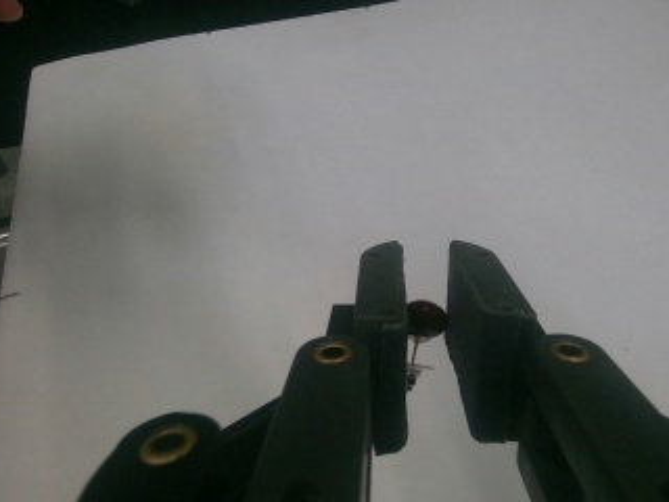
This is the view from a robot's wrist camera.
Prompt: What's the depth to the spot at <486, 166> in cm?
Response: 25.4 cm

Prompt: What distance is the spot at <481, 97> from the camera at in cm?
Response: 29.4 cm

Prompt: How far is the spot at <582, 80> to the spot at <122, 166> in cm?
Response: 30.2 cm

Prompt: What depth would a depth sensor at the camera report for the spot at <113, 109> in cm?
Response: 30.6 cm

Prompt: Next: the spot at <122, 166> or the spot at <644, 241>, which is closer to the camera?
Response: The spot at <644, 241>

